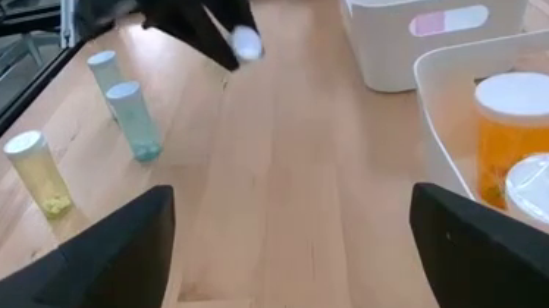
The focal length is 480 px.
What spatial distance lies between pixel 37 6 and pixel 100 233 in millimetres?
840

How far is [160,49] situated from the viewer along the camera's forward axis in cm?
58.7

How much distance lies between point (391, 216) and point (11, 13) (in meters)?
0.78

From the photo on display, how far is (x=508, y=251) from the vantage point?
0.244 feet

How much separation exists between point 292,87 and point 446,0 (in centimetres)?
15.8

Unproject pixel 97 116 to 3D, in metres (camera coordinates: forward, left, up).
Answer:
(0.467, 0.176, 0.038)

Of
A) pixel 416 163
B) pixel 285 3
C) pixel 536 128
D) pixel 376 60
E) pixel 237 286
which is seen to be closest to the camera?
pixel 536 128

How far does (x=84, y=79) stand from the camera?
21.69 inches

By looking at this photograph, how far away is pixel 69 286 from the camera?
63 mm

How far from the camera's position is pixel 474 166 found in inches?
11.67

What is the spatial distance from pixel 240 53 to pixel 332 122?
9.3cm

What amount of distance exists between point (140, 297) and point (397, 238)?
218 millimetres

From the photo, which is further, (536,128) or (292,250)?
(292,250)

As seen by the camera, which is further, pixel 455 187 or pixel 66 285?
pixel 455 187

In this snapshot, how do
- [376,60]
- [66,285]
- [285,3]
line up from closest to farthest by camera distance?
[66,285], [376,60], [285,3]

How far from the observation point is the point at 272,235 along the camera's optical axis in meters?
0.30

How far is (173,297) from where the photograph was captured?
0.27 m

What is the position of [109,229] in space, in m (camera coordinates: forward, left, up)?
(0.081, 0.028, -0.013)

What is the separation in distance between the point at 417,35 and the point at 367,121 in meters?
0.08

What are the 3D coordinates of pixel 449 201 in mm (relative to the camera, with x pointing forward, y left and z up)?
(95, -34, -9)

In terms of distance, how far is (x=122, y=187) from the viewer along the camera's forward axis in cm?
36.5

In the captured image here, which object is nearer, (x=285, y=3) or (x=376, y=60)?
(x=376, y=60)

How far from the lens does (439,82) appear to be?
0.28 m
